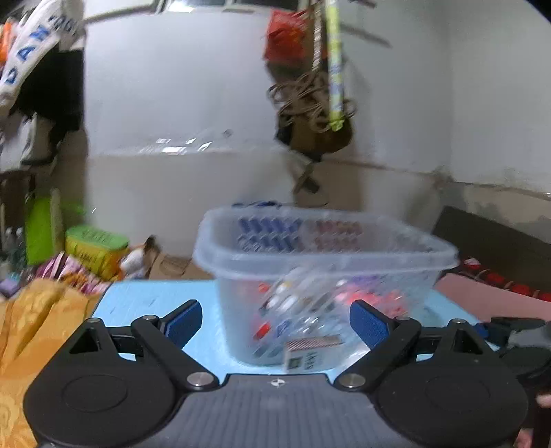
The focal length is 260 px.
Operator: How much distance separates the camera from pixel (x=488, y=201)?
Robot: 0.915 meters.
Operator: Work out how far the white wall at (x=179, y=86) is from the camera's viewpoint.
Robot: 0.825 meters.
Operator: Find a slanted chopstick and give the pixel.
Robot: I'd need a view that shows the slanted chopstick, and this one doesn't.
